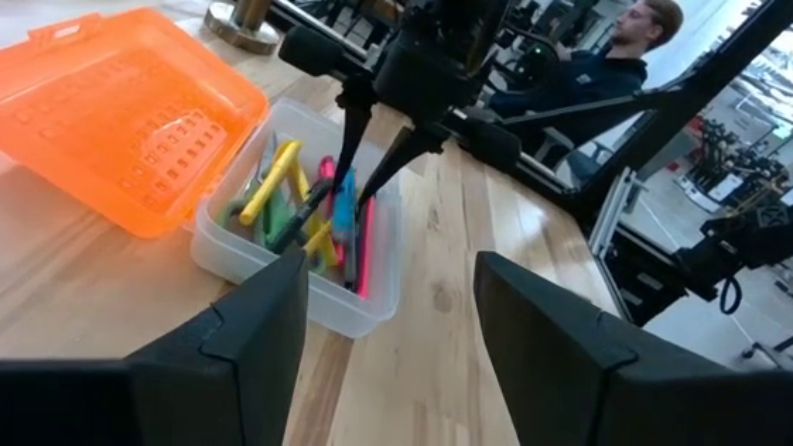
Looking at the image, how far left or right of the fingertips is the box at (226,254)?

Left 8.3 cm.

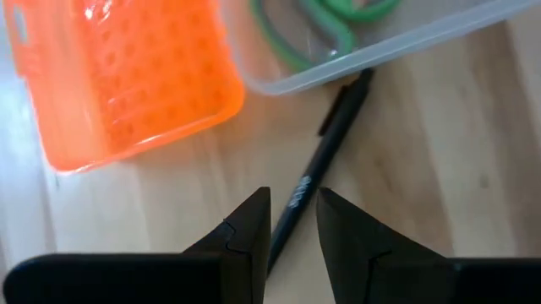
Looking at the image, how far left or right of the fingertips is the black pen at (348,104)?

Right 2.9 cm.

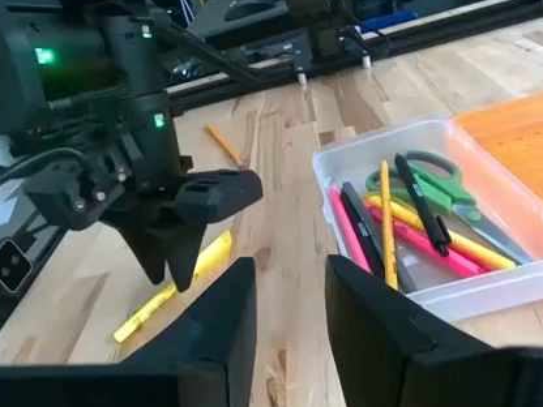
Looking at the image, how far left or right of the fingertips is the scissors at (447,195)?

Right 15.0 cm.

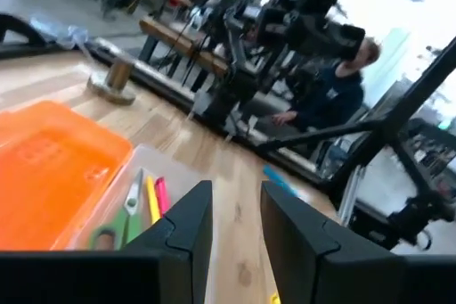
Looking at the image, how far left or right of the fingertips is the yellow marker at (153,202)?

Left 8.6 cm.

